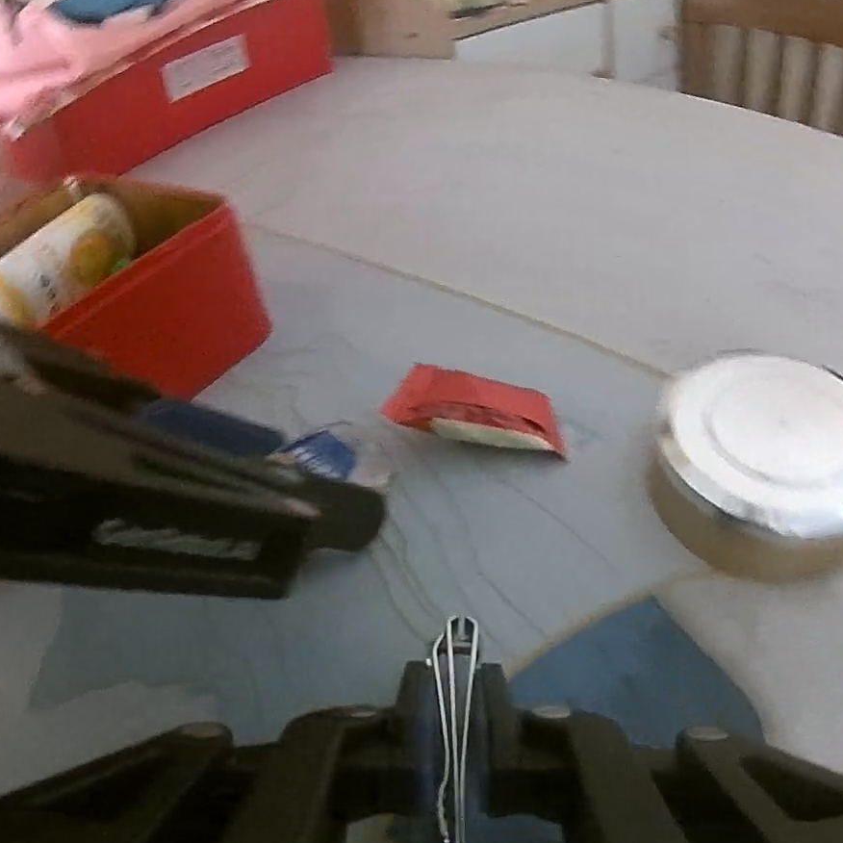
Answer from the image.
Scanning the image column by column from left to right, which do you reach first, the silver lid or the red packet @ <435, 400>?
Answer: the red packet
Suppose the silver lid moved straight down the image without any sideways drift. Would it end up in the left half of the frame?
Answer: no
